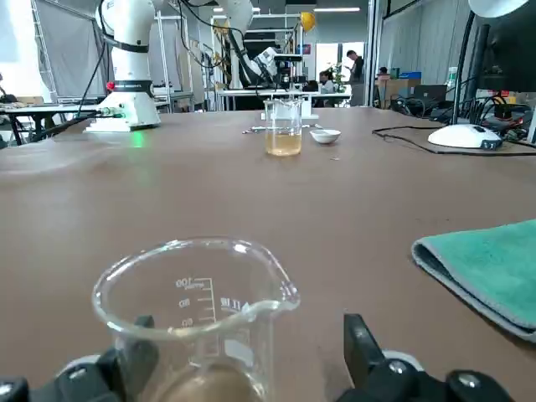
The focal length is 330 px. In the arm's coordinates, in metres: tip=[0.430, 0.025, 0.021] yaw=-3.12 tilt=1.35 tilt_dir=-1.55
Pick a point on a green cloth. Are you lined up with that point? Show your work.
Green cloth: pixel (484, 264)
Spot straight below the gripper: (252, 331)
Offset right in the picture: about 0.155 m
Offset up in the picture: about 0.065 m
Picture right, in the arm's axes = (cos(yaw), sin(yaw)) = (cos(-3.12), sin(-3.12)) = (-1.000, -0.022)
Picture up, in the arm's axes = (-sin(yaw), cos(yaw)) = (0.022, -1.000)
Move = offset right * picture right + offset up * picture up = 0.155 * (-1.000, -0.022) + 0.065 * (0.022, -1.000) = (-0.154, -0.068) m
New position = tip + move = (0.430, 0.025) + (-0.154, -0.068) = (0.276, -0.043) m
Length of the move = sqrt((-0.154)^2 + (-0.068)^2) = 0.168 m
Lined up (within 0.02 m)? 0.168 >= 0.02, so no
